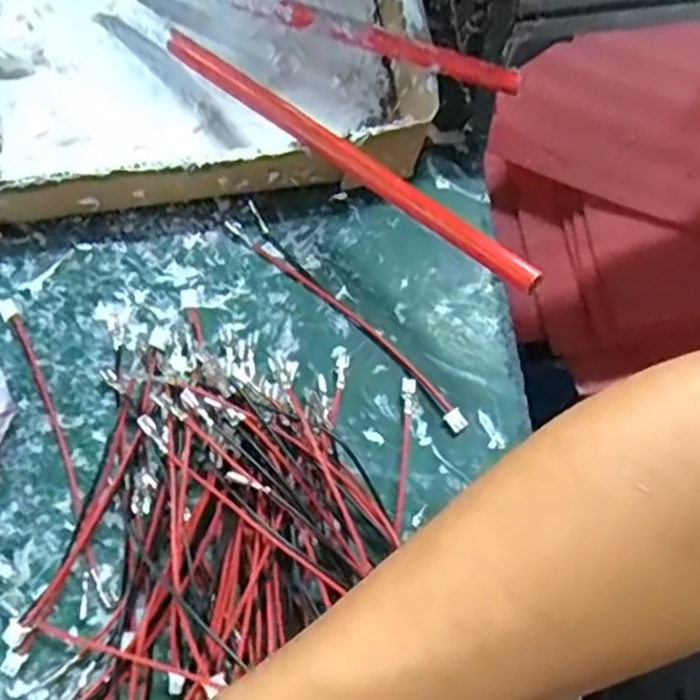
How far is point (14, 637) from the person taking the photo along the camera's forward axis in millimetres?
264

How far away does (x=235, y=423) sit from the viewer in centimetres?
27.5

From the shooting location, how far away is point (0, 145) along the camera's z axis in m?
0.34

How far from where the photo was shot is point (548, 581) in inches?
7.17

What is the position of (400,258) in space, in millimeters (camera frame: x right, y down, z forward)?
(22, -40, 319)

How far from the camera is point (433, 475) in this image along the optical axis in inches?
11.35

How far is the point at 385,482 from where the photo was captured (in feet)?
0.95

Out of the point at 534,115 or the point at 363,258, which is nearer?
the point at 363,258

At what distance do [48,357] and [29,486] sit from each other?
54mm

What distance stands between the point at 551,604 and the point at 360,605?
0.160ft

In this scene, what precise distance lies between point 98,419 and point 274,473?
0.269ft

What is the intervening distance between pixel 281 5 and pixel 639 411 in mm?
244

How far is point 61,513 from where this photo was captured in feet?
0.94

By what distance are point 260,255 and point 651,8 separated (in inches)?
10.60

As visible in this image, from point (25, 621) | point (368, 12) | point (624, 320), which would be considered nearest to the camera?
point (25, 621)

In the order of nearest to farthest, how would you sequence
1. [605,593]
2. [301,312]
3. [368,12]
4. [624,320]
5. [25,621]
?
[605,593]
[25,621]
[301,312]
[368,12]
[624,320]

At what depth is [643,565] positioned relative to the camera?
0.595 feet

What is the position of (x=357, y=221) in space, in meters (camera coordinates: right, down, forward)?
(0.003, -0.058, 0.326)

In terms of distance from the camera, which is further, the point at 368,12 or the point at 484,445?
the point at 368,12

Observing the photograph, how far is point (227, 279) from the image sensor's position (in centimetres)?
31.8

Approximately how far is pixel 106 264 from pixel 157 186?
42 millimetres

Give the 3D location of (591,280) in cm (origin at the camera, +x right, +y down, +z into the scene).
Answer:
(27.6, -8.0, 82.9)

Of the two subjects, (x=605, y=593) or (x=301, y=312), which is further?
(x=301, y=312)
